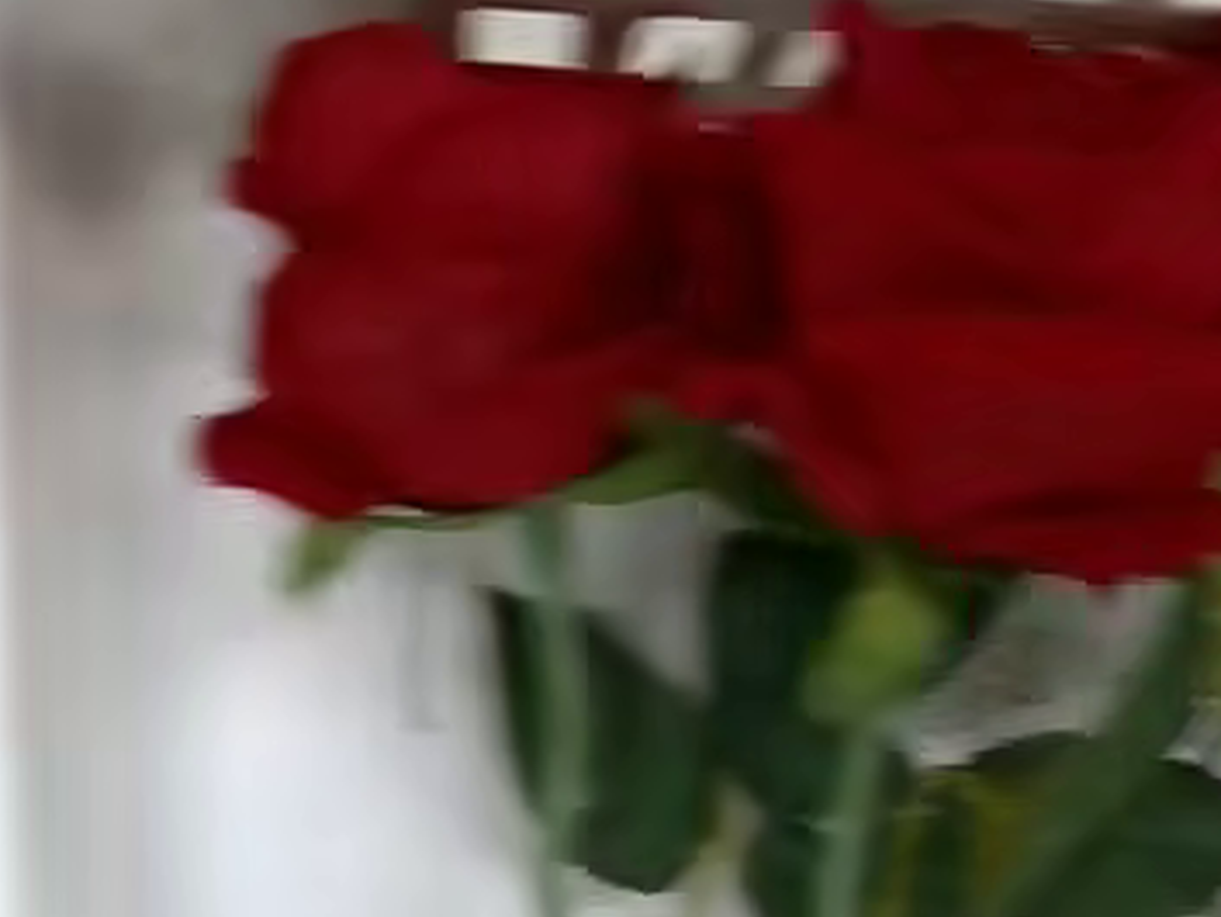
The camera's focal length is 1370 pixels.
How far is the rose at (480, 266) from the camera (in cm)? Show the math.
True span ≈ 5.8 cm
Opposite edges: (454, 506), (503, 66)
Span in the image = √((503 - 454)² + (506 - 66)²) = 443 px
Distance = focal length · true span / span in the image = 1370 · 5.8 / 443 = 17.9 cm
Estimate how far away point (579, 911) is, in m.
0.236
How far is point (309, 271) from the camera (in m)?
0.175
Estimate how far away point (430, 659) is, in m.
0.232
